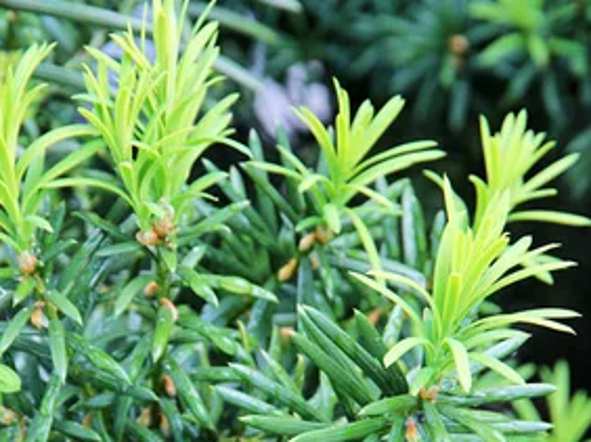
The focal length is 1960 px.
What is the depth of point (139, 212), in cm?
40.2
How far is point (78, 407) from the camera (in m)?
0.42
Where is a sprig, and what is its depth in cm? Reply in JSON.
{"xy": [160, 116], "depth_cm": 39.8}
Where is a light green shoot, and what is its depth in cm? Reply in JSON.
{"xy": [480, 269], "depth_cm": 38.6}
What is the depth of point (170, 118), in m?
0.40
